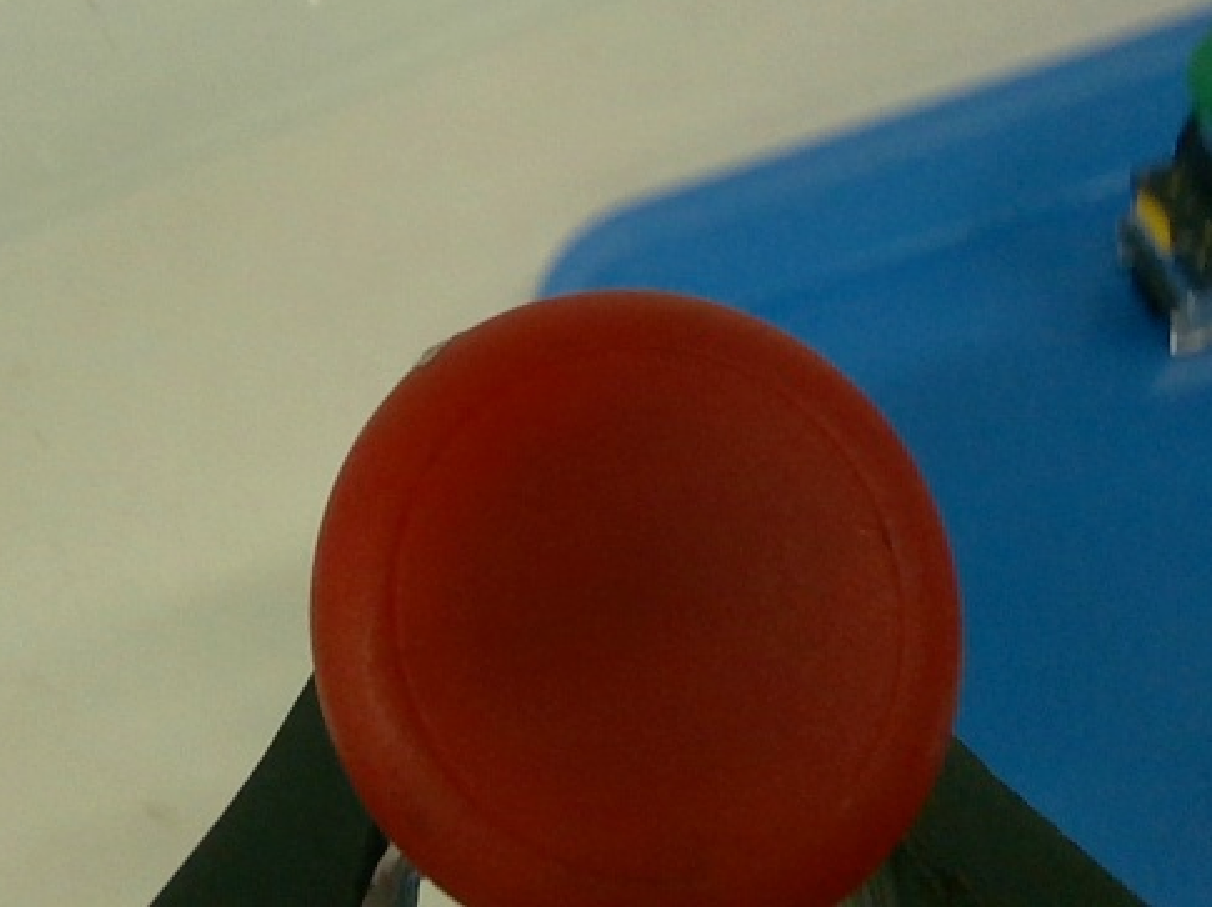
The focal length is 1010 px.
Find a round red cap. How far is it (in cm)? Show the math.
Location: (633, 610)
Opposite edges: (313, 599), (958, 599)
Size in the image = 958 − 313 = 645 px
Real size ≈ 3.9 cm
Distance from the camera = focal length × real size ÷ size in the image = 1010 × 3.9 ÷ 645 = 6.1 cm
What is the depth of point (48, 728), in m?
0.271
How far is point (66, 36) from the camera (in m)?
0.390
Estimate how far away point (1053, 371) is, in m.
0.228
